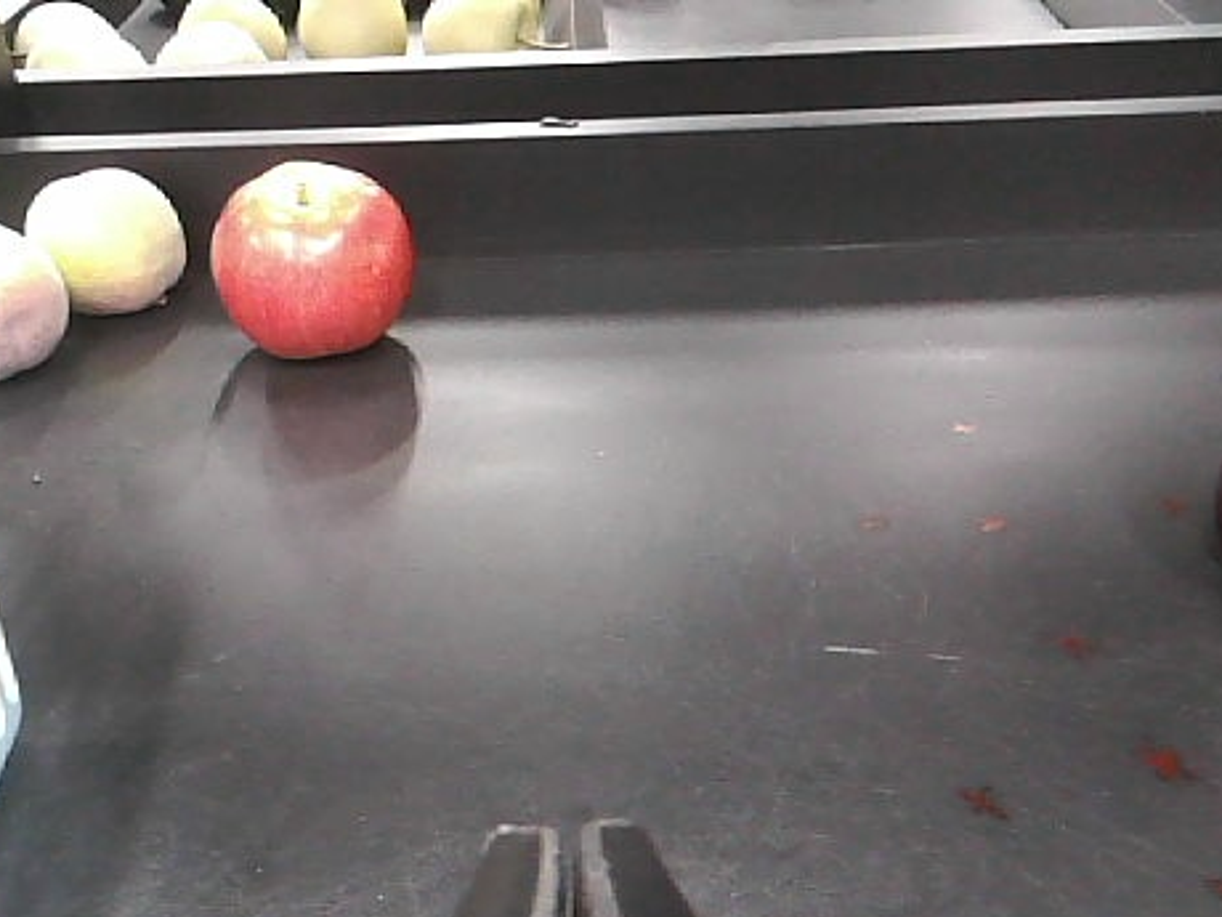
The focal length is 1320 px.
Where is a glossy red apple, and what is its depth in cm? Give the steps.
Location: (309, 240)
Edge pixels: (211, 260), (413, 260)
Size in the image = 413 - 211 = 202 px
Actual size ≈ 10.0 cm
Depth = focal length * actual size / size in the image = 1320 * 10.0 / 202 = 65.3 cm
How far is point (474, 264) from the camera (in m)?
0.788
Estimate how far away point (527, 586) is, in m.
0.531
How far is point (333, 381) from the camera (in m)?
0.678
